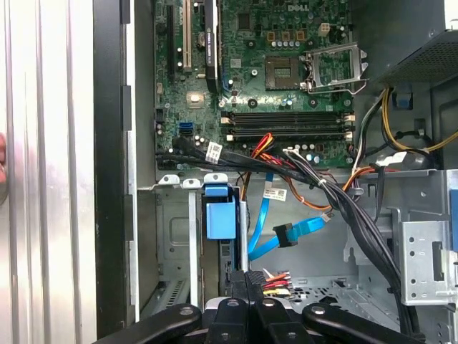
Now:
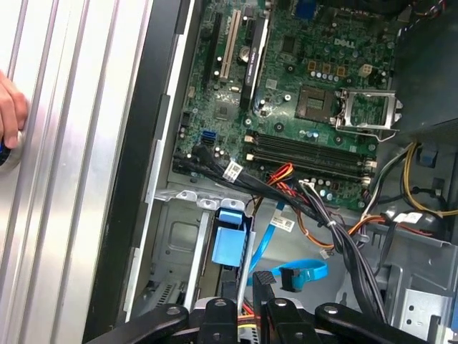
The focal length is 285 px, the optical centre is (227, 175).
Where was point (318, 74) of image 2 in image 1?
[279, 43]
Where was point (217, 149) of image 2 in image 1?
[197, 137]
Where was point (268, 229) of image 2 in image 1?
[263, 203]
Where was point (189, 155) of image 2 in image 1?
[171, 150]
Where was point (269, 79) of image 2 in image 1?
[232, 59]
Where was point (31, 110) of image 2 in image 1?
[8, 141]
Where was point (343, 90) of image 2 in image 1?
[306, 53]
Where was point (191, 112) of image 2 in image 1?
[164, 108]
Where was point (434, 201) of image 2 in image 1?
[419, 141]
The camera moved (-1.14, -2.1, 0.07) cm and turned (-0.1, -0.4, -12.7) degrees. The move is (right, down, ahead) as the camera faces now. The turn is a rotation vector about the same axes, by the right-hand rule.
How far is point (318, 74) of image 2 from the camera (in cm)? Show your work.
In image 1: (279, 43)
Lens distortion: small
With the camera's turn undone = (279, 43) rotated by (0.1, 0.4, 12.7) degrees = (309, 57)
Disparity in y = 57 − 74 = -17 px
Pixels from centre = 57 − 175 = -118 px
Depth = (focal length × move down − pixels from centre × move ahead) / disparity = (285 × (-2.1) − (-118) × 0.07) / (-17) = (-598.5 − (-8.26)) / (-17) = -590.24 / (-17) = 34.7 cm
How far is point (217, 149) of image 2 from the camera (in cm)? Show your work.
In image 1: (197, 137)
Lens distortion: small
With the camera's turn undone = (197, 137) rotated by (0.1, 0.4, 12.7) degrees = (208, 131)
Disparity in y = 131 − 149 = -18 px
Pixels from centre = 131 − 175 = -44 px
Depth = (focal length × move down − pixels from centre × move ahead) / disparity = (285 × (-2.1) − (-44) × 0.07) / (-18) = (-598.5 − (-3.08)) / (-18) = -595.42 / (-18) = 33.1 cm
